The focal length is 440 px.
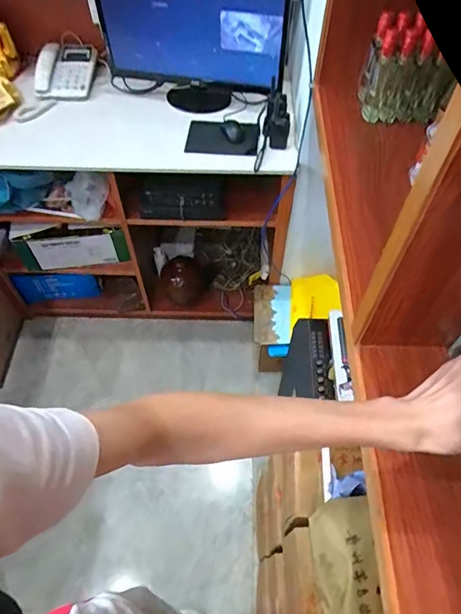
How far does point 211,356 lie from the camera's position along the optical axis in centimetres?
181.2

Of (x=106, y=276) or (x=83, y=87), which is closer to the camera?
(x=83, y=87)

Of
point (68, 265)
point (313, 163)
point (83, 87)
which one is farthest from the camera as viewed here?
point (68, 265)

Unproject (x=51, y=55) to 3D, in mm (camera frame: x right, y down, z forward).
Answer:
(-572, -802, 1419)

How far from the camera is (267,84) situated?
1272 millimetres

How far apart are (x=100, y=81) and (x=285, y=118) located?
2.156ft

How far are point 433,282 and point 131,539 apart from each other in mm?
1313

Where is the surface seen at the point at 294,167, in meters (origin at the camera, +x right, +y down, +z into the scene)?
(0.175, -0.384, 1.215)

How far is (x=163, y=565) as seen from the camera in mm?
1340

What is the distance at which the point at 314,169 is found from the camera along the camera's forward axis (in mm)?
1214

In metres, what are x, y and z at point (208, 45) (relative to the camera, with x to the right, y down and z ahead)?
(-0.059, -0.698, 1.179)

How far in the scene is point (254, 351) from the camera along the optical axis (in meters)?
1.769

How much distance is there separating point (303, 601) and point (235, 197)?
3.295 ft

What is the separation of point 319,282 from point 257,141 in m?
0.543

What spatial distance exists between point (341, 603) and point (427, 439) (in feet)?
1.345

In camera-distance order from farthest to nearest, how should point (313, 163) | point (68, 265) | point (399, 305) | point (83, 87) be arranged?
point (68, 265)
point (83, 87)
point (313, 163)
point (399, 305)

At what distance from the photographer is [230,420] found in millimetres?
410

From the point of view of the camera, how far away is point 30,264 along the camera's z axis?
1.554 metres

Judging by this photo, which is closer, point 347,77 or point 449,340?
point 449,340

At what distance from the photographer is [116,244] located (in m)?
1.474

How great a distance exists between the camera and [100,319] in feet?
5.882

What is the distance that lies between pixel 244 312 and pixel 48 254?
2.453 ft
